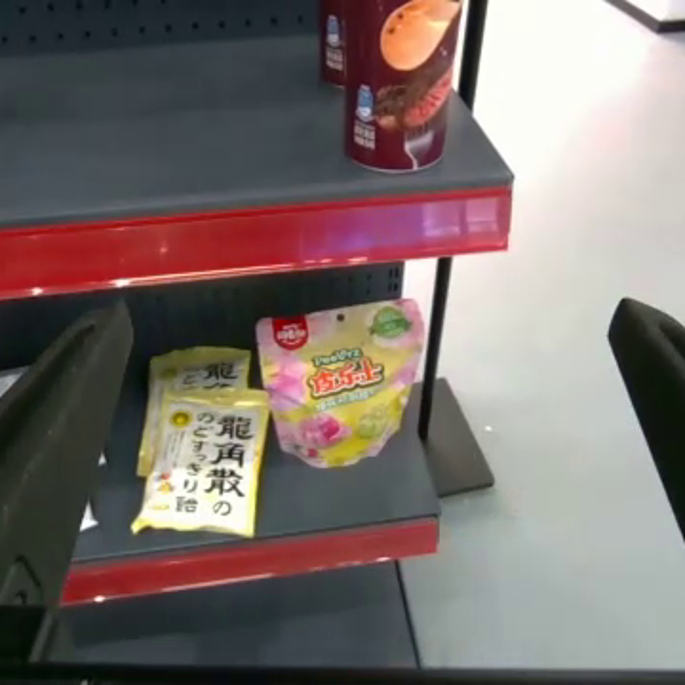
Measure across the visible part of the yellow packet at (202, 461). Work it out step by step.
Real size ≈ 11.9 cm
Edge pixels: (158, 456), (260, 469)
Size in the image = √((260 − 158)² + (469 − 456)²) = 103 px
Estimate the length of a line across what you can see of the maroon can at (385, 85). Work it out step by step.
Real size ≈ 6.2 cm
Edge pixels: (347, 85), (451, 85)
Size in the image = 451 − 347 = 104 px
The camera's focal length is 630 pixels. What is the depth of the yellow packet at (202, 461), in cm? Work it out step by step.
Depth = focal length × real size ÷ size in the image = 630 × 11.9 ÷ 103 = 72.8 cm
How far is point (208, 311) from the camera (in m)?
0.833
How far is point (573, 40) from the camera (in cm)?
276.9
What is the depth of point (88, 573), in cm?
68.1
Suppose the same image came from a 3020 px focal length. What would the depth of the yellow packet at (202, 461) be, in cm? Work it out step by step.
Depth = focal length × real size ÷ size in the image = 3020 × 11.9 ÷ 103 = 348.9 cm
